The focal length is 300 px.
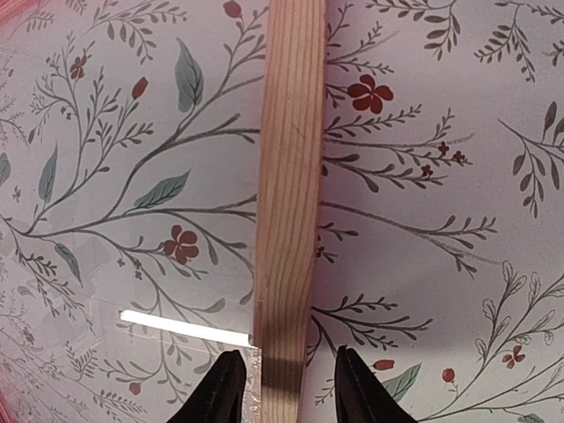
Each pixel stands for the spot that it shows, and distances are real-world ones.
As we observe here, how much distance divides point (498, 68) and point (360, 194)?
0.246 feet

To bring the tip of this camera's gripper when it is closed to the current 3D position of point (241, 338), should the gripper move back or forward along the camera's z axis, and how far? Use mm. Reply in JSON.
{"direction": "forward", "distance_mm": 21}

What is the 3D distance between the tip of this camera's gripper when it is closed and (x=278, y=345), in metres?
0.009

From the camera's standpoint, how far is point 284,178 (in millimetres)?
84

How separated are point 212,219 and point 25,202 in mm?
126

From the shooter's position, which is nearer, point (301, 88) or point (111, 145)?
point (301, 88)

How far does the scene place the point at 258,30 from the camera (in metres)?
0.10

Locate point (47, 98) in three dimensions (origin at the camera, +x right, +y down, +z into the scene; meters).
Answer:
(-0.129, -0.061, 0.121)

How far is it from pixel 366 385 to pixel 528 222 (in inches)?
3.40

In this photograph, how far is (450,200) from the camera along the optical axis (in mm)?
95

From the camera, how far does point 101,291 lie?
125 millimetres

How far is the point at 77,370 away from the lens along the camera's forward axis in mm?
139

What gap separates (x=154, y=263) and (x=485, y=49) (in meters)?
0.16

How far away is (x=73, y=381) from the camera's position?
5.59 inches

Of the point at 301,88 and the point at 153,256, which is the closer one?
the point at 301,88

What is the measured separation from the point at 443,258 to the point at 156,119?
0.12 meters

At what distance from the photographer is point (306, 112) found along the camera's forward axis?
0.268 feet

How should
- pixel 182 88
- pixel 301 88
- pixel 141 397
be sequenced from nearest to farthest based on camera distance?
1. pixel 301 88
2. pixel 182 88
3. pixel 141 397

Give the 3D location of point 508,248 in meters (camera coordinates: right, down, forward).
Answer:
(0.086, 0.015, 0.092)

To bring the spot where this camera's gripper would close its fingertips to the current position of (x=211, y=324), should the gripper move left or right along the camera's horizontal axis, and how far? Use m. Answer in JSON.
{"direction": "left", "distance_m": 0.031}

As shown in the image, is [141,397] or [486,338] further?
[141,397]

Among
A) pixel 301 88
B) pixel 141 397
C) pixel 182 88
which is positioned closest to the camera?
pixel 301 88

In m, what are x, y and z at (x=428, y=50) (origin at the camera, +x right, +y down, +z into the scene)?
(0.052, -0.058, 0.090)

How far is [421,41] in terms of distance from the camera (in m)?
0.09

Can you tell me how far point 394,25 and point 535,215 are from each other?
0.09m

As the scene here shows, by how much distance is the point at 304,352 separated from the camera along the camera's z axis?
0.09 m

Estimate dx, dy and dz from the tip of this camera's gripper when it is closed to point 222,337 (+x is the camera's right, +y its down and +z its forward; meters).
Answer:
(-0.027, 0.000, 0.022)
